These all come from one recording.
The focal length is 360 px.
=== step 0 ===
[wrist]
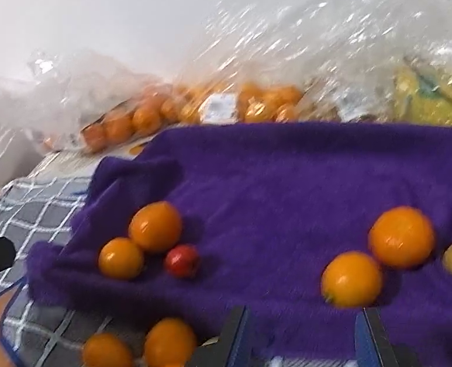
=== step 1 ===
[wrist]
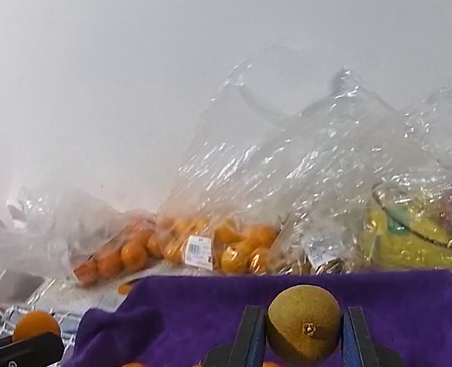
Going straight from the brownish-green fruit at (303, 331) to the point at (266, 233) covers 325 millimetres.
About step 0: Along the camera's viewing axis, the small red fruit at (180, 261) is 242 millimetres out.
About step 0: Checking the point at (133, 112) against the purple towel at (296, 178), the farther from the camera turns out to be the point at (133, 112).
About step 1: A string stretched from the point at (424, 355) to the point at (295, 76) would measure 338 millimetres.
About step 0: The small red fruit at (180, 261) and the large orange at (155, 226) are 40 millimetres apart.
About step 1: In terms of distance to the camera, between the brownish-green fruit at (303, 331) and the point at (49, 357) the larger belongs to the point at (49, 357).
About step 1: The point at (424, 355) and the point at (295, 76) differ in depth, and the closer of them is the point at (424, 355).
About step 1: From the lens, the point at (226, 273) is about 407 millimetres away.
